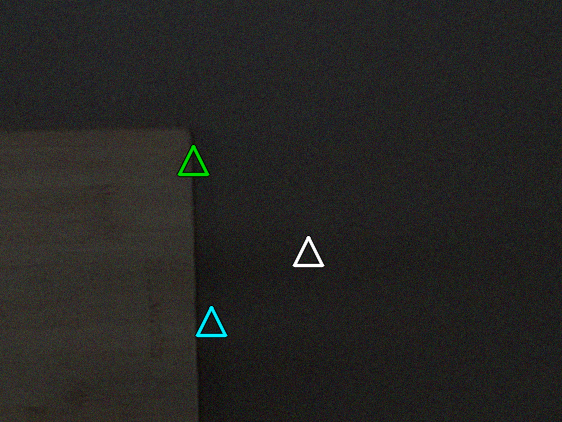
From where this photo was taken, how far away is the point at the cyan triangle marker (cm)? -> 54.3
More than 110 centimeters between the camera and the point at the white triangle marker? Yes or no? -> No.
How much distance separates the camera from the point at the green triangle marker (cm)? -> 52.4
